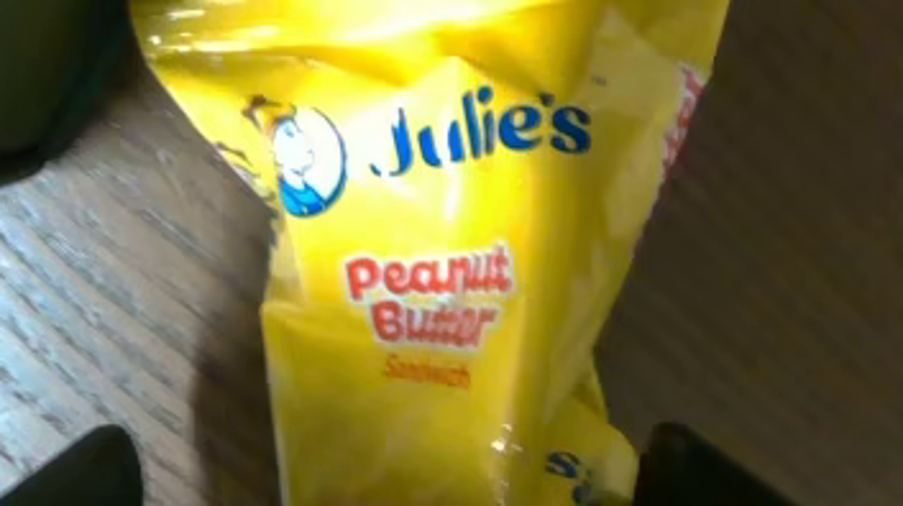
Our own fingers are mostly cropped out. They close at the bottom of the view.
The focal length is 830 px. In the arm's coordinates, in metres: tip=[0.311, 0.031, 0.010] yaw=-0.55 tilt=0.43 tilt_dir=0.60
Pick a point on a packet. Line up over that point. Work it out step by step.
Packet: at (441, 85)
Spot straight below the gripper: (377, 490)
Error right in the picture: about 0.003 m
Error up in the picture: about 0.045 m
Picture right, in the arm's axes = (cos(yaw), sin(yaw)) = (cos(-0.55), sin(-0.55)) = (0.853, -0.523)
Picture up, in the arm's axes = (-sin(yaw), cos(yaw)) = (0.523, 0.853)
Move = error right * picture right + error up * picture up = 0.003 * (0.853, -0.523) + 0.045 * (0.523, 0.853) = (0.026, 0.037) m
Goal = tip + move = (0.311, 0.031) + (0.026, 0.037) = (0.337, 0.068) m
Distance to move = sqrt(0.026^2 + 0.037^2) = 0.045 m
Lined up to begin with (within 0.02 m)? 0.045 >= 0.02, so no
